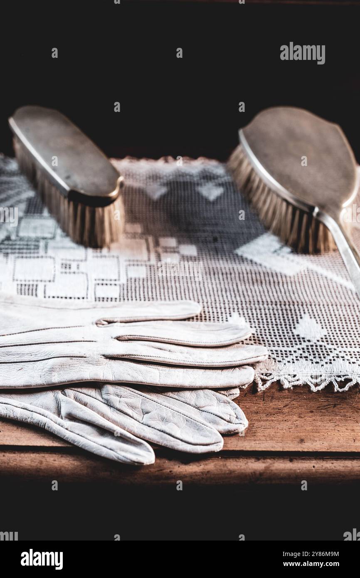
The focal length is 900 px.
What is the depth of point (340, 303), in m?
0.627
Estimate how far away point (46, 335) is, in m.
0.571
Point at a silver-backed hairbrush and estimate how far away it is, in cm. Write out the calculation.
Location: (70, 175)
Opposite edges: (21, 107), (115, 241)
Size in pixels = √((115 - 21)² + (241 - 107)²) = 164 px
Physical size ≈ 12.0 cm
Distance from the camera = focal length · physical size / size in pixels = 900 · 12.0 / 164 = 65.9 cm
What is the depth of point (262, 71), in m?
0.787
